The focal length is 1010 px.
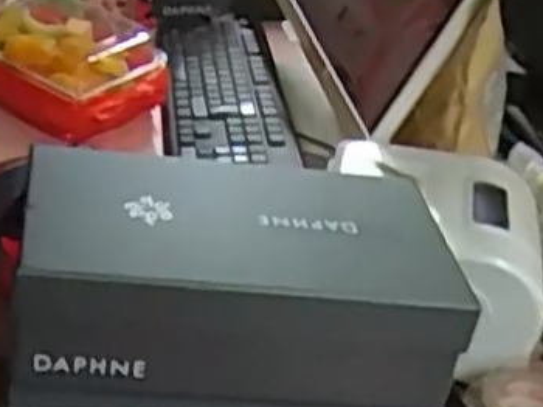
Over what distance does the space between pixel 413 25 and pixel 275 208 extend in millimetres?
338

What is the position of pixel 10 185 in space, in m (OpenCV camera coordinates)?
(-0.227, -0.015, 0.864)

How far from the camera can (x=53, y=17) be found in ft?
4.17

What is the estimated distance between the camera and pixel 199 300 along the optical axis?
2.158 feet

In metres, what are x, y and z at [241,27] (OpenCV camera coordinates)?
(-0.040, -0.239, 1.371)

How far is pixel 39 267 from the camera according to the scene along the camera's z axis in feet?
2.05

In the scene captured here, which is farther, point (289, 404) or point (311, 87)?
point (311, 87)

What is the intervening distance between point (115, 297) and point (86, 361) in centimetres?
5.2

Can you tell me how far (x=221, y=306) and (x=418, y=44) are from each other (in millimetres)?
406

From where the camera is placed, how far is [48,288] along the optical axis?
0.63m

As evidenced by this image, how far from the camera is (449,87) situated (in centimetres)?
99.9

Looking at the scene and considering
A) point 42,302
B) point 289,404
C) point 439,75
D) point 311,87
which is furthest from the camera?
point 311,87

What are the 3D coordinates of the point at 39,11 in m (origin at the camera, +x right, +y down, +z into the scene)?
(-0.296, -0.245, 1.264)

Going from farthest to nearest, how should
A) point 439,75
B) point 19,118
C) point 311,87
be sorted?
point 311,87, point 19,118, point 439,75

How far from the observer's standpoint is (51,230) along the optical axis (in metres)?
0.65

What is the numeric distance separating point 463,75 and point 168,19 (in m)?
0.54

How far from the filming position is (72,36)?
45.54 inches

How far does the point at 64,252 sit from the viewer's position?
64.0 centimetres

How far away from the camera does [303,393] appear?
27.91 inches

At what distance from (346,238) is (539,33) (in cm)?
52.2

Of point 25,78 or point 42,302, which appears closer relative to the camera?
point 42,302

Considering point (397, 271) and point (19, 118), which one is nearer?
point (397, 271)

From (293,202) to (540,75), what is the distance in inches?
22.00
